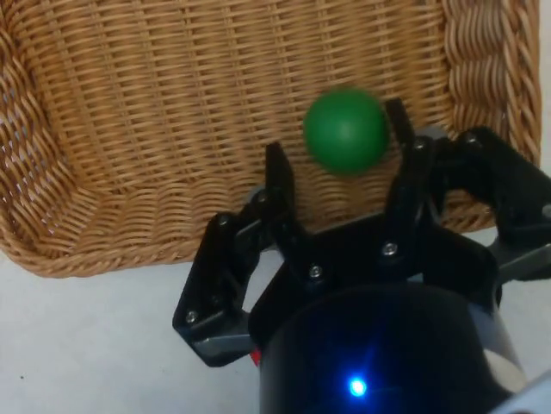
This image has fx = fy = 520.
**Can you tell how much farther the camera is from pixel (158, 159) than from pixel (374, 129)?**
roughly 6.8cm

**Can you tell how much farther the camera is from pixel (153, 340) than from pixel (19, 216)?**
roughly 9.8cm

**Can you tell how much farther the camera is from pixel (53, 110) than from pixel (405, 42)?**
roughly 4.5cm

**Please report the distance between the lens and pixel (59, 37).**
roughly 30.5cm

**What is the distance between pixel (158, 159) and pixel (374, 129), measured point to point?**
roughly 14.0cm

